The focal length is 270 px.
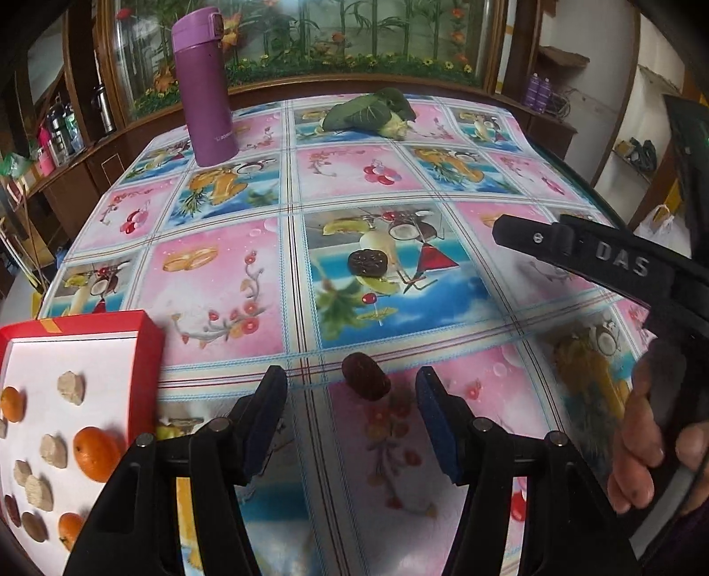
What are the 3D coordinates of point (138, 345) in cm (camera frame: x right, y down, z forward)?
(-12.1, 2.6, 11.9)

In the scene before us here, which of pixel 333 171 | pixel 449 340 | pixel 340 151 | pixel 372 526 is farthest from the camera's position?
pixel 340 151

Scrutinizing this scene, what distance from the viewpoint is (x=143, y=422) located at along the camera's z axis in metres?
0.11

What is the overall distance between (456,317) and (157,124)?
4.520 ft

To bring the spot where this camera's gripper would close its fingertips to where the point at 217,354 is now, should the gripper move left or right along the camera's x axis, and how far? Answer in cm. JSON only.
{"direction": "left", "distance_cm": 8.1}

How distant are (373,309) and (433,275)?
5.4 centimetres

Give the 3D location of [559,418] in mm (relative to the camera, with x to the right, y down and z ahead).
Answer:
(133, 76, 125)

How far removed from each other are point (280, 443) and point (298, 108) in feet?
1.58

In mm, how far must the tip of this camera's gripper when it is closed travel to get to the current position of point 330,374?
21

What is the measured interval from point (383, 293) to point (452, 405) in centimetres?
10.3

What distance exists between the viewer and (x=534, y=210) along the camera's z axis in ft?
0.84

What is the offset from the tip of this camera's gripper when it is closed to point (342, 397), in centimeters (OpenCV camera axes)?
(-0.4, 1.7, 0.9)

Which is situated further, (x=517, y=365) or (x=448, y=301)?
(x=448, y=301)

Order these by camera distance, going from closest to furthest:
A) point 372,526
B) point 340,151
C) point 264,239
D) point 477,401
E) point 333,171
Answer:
point 372,526 < point 477,401 < point 264,239 < point 333,171 < point 340,151

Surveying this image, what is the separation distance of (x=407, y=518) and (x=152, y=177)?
18.40 inches

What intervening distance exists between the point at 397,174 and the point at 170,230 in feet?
0.81

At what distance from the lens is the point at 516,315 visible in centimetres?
17.2

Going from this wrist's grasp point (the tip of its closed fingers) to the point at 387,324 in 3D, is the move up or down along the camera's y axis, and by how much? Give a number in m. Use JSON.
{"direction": "up", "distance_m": 0.020}

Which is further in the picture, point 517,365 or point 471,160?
point 471,160

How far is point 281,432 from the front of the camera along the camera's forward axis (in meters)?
0.13

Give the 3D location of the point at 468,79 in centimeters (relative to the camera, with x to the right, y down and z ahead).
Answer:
(57.5, -108.1, 92.3)

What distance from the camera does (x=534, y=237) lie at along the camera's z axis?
0.363 ft

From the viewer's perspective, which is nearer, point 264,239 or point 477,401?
point 477,401

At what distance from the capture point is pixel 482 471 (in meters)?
0.06

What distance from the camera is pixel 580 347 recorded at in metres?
0.15

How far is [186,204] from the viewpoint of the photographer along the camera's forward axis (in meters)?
0.25

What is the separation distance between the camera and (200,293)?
0.583 feet
